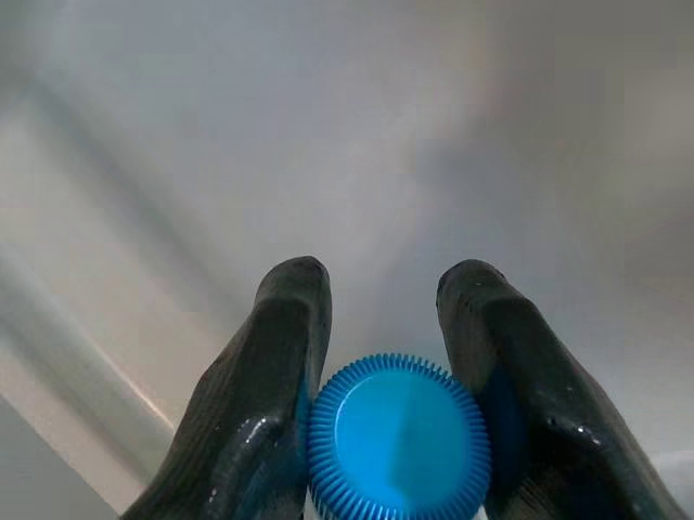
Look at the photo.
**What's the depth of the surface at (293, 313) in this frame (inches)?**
2.8 inches

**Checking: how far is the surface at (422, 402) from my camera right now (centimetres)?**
6.7 centimetres

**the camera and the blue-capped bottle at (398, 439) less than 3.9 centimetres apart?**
No

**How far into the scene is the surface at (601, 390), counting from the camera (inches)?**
2.5 inches

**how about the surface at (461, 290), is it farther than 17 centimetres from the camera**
No

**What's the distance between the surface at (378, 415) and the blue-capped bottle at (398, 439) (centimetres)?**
0.4 centimetres

